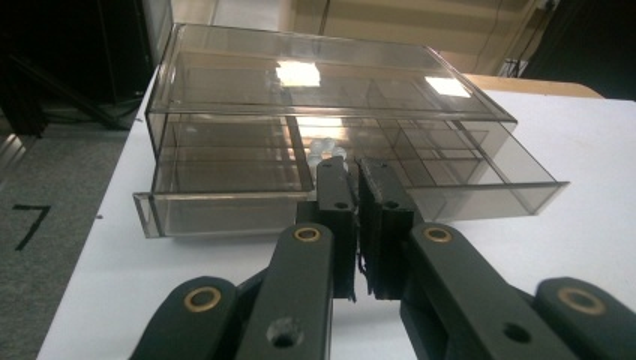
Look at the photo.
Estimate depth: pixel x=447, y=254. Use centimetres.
6.7cm
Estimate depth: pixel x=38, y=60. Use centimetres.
121.9cm
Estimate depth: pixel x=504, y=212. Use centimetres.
19.7cm
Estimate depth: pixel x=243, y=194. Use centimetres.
14.2cm
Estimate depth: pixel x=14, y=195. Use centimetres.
103.1cm
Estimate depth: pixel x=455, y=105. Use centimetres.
22.7cm
